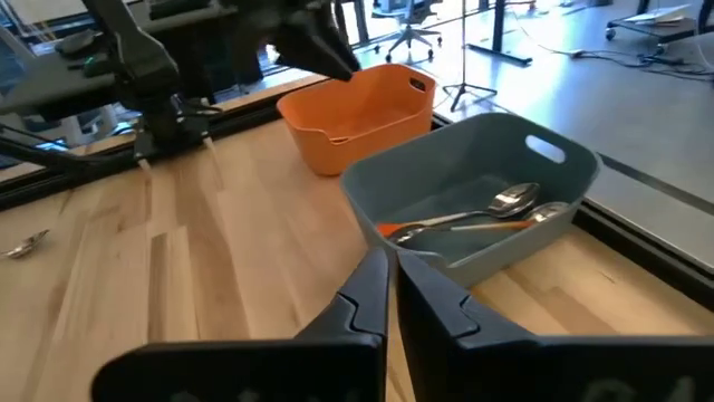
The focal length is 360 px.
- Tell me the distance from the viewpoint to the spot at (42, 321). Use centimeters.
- 36 cm
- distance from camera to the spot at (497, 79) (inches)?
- 108 in
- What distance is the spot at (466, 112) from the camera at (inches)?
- 95 in
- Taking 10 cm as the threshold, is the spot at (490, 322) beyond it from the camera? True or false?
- False
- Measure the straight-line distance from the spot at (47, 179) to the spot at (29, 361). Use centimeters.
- 37 cm
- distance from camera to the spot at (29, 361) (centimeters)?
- 33 cm
